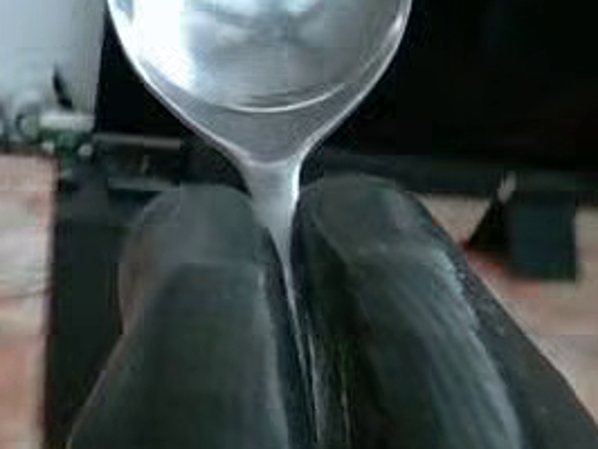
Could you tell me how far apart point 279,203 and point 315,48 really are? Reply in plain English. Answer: It's about 0.026 m.
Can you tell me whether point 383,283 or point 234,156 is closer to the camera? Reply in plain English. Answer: Point 383,283, it seems.
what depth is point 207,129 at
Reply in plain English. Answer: About 0.109 m.
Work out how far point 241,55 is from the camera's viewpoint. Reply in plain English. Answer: About 0.114 m.
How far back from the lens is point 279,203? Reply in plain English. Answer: Roughly 0.100 m from the viewpoint.
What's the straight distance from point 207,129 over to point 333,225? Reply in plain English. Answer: My estimate is 0.029 m.
